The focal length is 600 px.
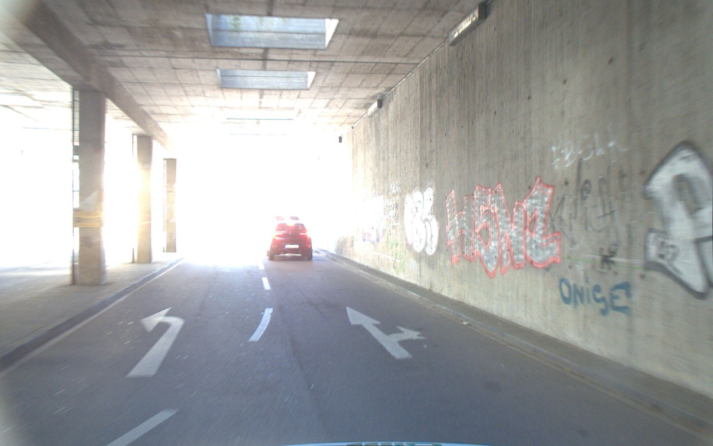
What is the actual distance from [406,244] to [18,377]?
33.9ft

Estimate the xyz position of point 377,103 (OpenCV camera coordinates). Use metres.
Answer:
(0.44, -3.31, 17.97)

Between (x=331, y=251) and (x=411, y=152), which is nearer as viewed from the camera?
(x=411, y=152)

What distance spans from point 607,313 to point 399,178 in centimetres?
955

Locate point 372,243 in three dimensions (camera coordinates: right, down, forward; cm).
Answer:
(33, 74, 1930)

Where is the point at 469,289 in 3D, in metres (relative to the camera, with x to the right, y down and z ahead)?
(1.93, 1.21, 10.83)

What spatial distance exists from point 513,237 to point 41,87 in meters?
12.5

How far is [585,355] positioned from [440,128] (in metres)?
6.47

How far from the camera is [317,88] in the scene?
15763 mm

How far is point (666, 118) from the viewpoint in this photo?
576 centimetres

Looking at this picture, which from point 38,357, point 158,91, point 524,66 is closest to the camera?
point 38,357

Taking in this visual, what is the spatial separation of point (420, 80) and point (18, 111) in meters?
13.0

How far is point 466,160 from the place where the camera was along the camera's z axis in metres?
11.0

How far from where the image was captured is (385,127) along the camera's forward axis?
57.7 feet

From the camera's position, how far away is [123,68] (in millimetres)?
13450

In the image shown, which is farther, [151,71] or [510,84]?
[151,71]

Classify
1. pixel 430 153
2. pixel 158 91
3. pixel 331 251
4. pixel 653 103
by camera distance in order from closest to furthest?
pixel 653 103, pixel 430 153, pixel 158 91, pixel 331 251

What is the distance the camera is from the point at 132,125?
17225 mm

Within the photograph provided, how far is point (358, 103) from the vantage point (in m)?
18.1

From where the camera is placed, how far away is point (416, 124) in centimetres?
1417

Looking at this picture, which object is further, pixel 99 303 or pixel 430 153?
pixel 430 153

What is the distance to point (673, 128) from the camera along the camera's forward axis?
18.5 ft

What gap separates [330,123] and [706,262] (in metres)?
17.2
